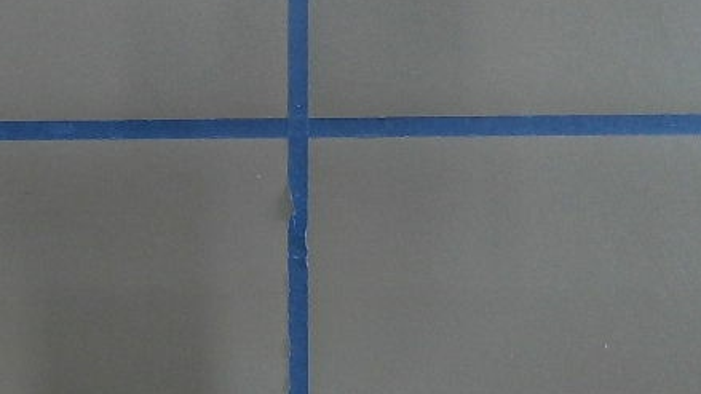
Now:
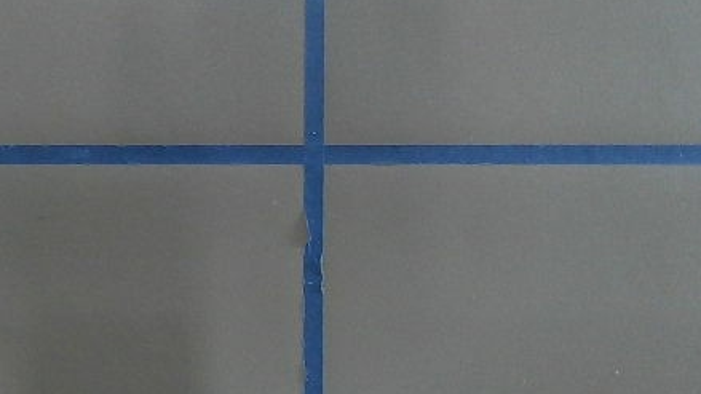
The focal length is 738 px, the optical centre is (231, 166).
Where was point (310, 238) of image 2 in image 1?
[295, 212]
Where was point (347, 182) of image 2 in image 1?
[331, 155]
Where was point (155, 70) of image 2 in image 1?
[138, 45]
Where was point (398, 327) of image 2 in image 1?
[384, 301]
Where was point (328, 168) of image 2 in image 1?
[312, 141]
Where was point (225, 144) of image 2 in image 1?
[209, 118]
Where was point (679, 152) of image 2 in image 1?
[670, 122]
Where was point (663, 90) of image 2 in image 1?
[654, 58]
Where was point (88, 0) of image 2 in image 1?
out of view
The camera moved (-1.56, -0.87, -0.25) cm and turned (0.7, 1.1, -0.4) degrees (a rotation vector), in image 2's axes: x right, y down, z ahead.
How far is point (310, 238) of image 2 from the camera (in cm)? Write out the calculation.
Same point in image 1: (295, 212)
Lens distortion: small
Without the rotation = (295, 212) rotated by (-0.7, -1.1, 0.4) degrees = (280, 221)
Parallax in x = 280 − 310 = -30 px
Pixels from centre = 280 − 231 = 49 px
Depth = (focal length × move right − pixels from centre × move ahead) / parallax = (738 × (-1.56) − 49 × (-0.25)) / (-30) = (-1151.28 − (-12.25)) / (-30) = -1139.03 / (-30) = 38.0 cm
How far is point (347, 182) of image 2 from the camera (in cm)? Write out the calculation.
Same point in image 1: (331, 155)
Lens distortion: small
Without the rotation = (331, 155) rotated by (-0.7, -1.1, 0.4) degrees = (317, 165)
Parallax in x = 317 − 347 = -30 px
Pixels from centre = 317 − 231 = 86 px
Depth = (focal length × move right − pixels from centre × move ahead) / parallax = (738 × (-1.56) − 86 × (-0.25)) / (-30) = (-1151.28 − (-21.5)) / (-30) = -1129.78 / (-30) = 37.7 cm
